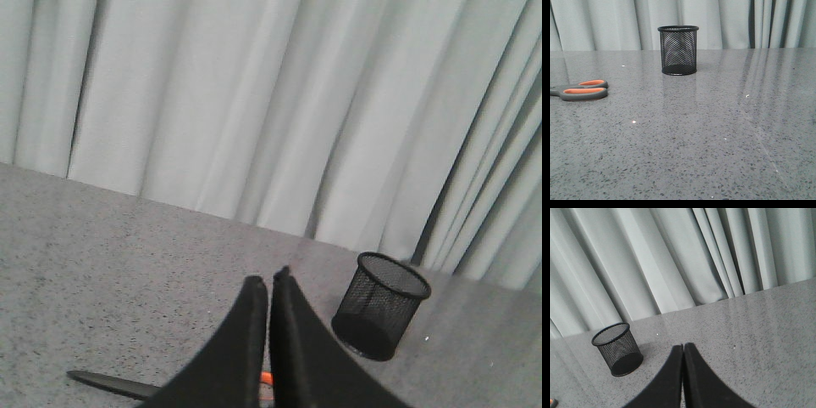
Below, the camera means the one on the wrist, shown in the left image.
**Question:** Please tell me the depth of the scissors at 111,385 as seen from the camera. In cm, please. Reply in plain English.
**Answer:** 32.9 cm from the camera.

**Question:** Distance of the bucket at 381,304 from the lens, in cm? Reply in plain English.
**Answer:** Close to 46.8 cm.

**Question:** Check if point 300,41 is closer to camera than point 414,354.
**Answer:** No

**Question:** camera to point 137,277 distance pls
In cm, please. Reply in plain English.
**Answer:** It's about 47.4 cm away.

